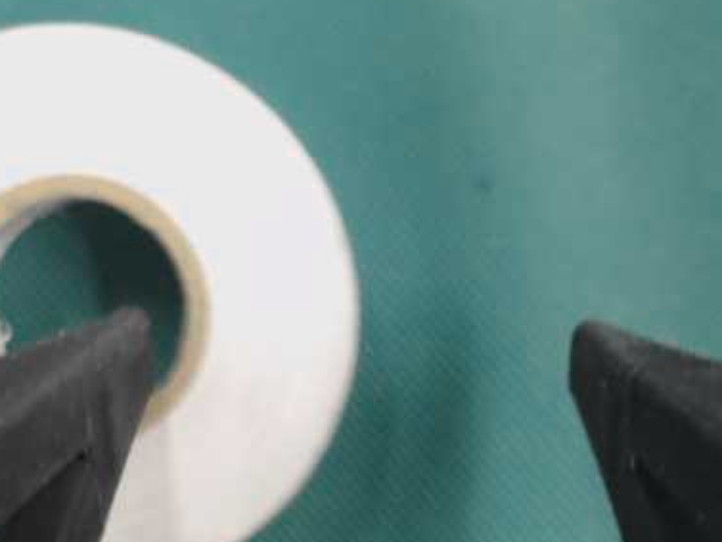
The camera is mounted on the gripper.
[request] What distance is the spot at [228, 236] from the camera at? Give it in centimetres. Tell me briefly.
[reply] 16.4 cm from the camera.
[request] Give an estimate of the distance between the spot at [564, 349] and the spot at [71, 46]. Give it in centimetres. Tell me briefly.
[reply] Straight line: 8.5 cm.
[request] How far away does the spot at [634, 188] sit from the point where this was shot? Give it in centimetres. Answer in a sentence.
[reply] The spot at [634, 188] sits about 18.7 cm away.
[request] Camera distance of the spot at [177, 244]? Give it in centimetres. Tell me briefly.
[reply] Approximately 16.4 cm.
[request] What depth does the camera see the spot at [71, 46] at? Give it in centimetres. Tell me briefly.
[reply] Looks like 16.2 cm.
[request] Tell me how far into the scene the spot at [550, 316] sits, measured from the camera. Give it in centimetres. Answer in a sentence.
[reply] The depth is 18.6 cm.
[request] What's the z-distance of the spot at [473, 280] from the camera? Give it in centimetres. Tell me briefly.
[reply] 18.5 cm, roughly.
